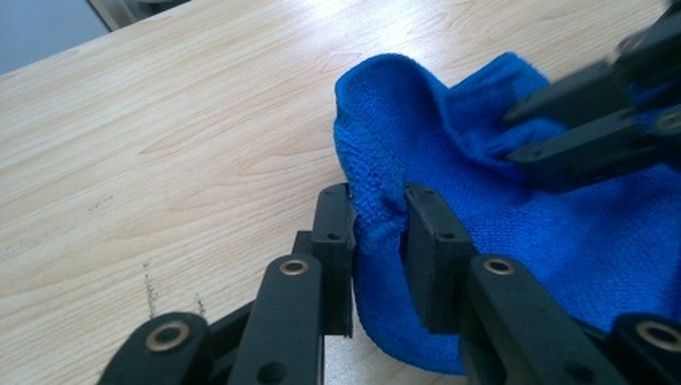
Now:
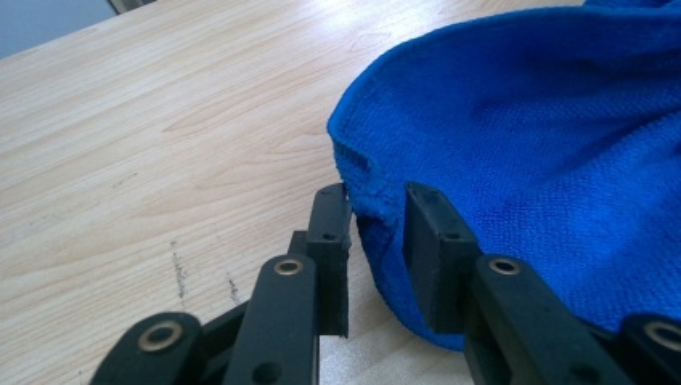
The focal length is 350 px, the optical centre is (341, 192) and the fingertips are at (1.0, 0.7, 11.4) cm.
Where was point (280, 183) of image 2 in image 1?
[249, 204]
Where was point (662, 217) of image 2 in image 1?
[598, 241]
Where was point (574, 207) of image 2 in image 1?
[515, 233]
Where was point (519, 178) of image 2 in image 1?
[468, 202]
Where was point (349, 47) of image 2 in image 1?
[320, 67]
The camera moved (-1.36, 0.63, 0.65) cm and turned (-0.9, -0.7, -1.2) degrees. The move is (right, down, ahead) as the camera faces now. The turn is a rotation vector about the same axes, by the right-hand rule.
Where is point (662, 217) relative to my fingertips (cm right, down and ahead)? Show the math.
In image 1: (598, 241)
Lens distortion: small
With the camera's turn undone = (598, 241) rotated by (0.9, 0.7, 1.2) degrees = (603, 241)
Disparity in x = 603 - 662 = -59 px
Pixels from centre = 603 - 341 = 262 px
Depth = (focal length × move right - pixels from centre × move ahead) / disparity = (350 × (-1.36) - 262 × 0.65) / (-59) = (-476 - 170.3) / (-59) = -646.3 / (-59) = 11.0 cm
Right of the camera = (x - centre x) × depth / focal length = (662 - 341) × 11.0 / 350 = 10.1 cm
Down from the camera = (y - centre y) × depth / focal length = (217 - 192) × 11.0 / 350 = 0.8 cm
Offset = (right, down, depth) - fingertips = (10.1, 0.8, 11.0) - (1.0, 0.7, 11.4) = (9.1, 0.1, -0.4) cm
If I closed now, would that point be between the fingertips? no
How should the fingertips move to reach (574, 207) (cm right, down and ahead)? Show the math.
In image 1: (515, 233)
Lens distortion: small
With the camera's turn undone = (515, 233) rotated by (0.9, 0.7, 1.2) degrees = (519, 231)
Disparity in x = 519 - 574 = -55 px
Pixels from centre = 519 - 341 = 178 px
Depth = (focal length × move right - pixels from centre × move ahead) / disparity = (350 × (-1.36) - 178 × 0.65) / (-55) = (-476 - 115.7) / (-55) = -591.7 / (-55) = 10.8 cm
Right of the camera = (x - centre x) × depth / focal length = (574 - 341) × 10.8 / 350 = 7.2 cm
Down from the camera = (y - centre y) × depth / focal length = (207 - 192) × 10.8 / 350 = 0.5 cm
Offset = (right, down, depth) - fingertips = (7.2, 0.5, 10.8) - (1.0, 0.7, 11.4) = (6.2, -0.2, -0.6) cm
If I closed now, would that point be between the fingertips? no
